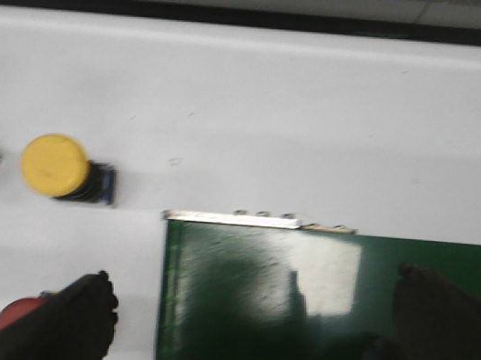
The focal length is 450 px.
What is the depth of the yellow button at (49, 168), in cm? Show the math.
True size ≈ 3.6 cm
Edge pixels: (31, 187), (77, 142)
Size in the image = √((77 − 31)² + (187 − 142)²) = 64 px
Distance from the camera = focal length × true size / size in the image = 450 × 3.6 / 64 = 25.3 cm
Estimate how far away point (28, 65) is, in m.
0.34
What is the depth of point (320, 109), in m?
0.35
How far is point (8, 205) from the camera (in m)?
0.32
